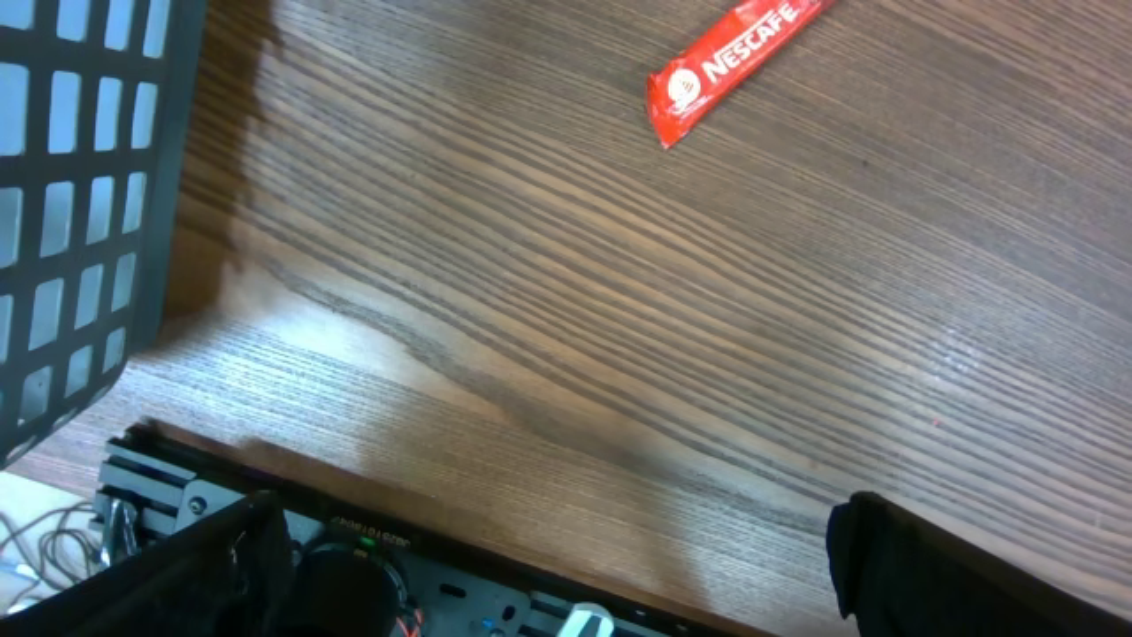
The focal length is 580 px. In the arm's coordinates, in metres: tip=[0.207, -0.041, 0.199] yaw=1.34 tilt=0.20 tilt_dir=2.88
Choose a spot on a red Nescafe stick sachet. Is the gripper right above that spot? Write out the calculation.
Red Nescafe stick sachet: at (729, 38)
Spot straight below the gripper: (564, 280)
Offset right in the picture ≈ 0.075 m
Offset up in the picture ≈ 0.116 m
Picture right, in the arm's axes = (cos(yaw), sin(yaw)) = (cos(1.34), sin(1.34)) = (0.229, 0.973)
Picture up, in the arm's axes = (-sin(yaw), cos(yaw)) = (-0.973, 0.229)
Move = offset right × picture right + offset up × picture up = 0.075 × (0.229, 0.973) + 0.116 × (-0.973, 0.229) = (-0.096, 0.100) m
Goal = tip + move = (0.207, -0.041) + (-0.096, 0.100) = (0.111, 0.059) m
Length of the move = √((-0.096)² + 0.100²) = 0.139 m
Lined up (within 0.02 m)? 0.139 ≥ 0.02, so no
